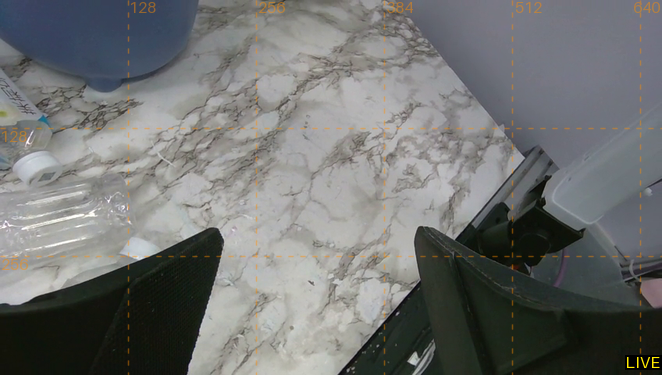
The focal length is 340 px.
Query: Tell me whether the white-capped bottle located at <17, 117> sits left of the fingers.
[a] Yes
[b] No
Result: a
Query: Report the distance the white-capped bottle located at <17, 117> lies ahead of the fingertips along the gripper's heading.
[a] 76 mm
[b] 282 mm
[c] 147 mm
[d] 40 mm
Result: c
